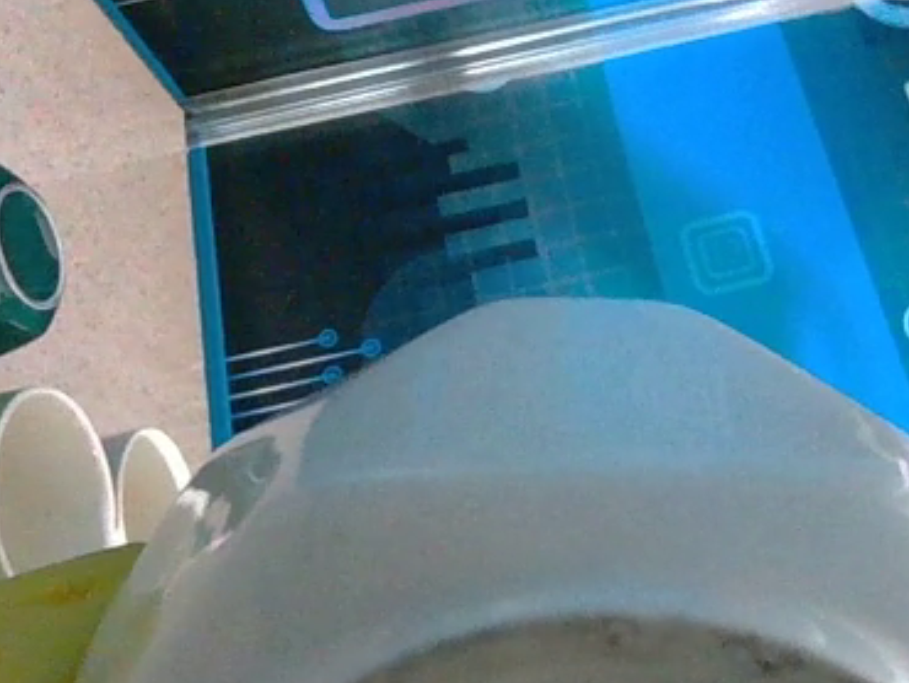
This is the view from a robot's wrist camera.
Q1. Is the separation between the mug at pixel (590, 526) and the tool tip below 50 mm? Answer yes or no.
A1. yes

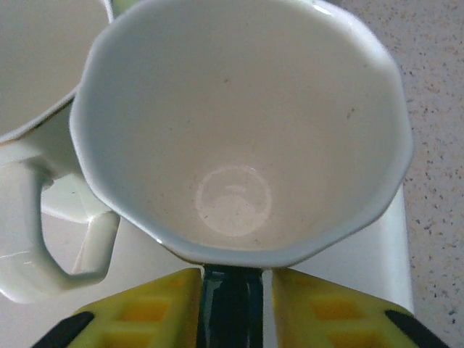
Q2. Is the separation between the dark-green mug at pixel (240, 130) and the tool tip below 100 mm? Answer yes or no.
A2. yes

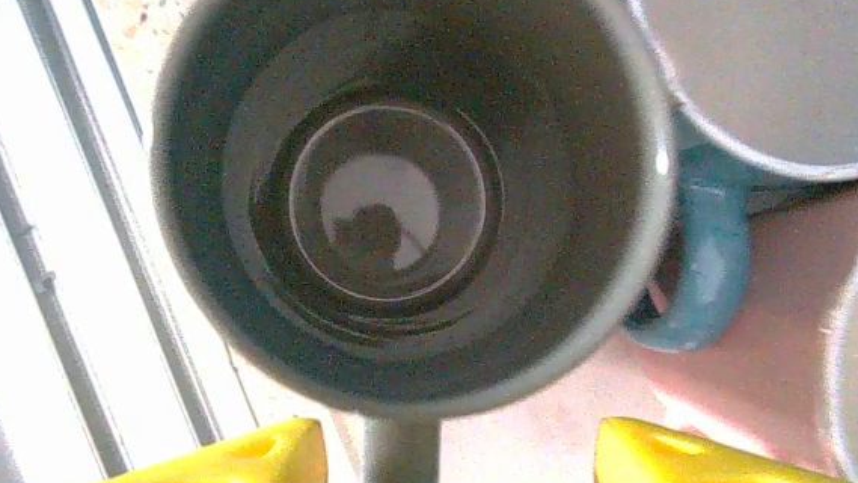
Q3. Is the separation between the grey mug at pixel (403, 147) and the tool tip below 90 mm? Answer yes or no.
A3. no

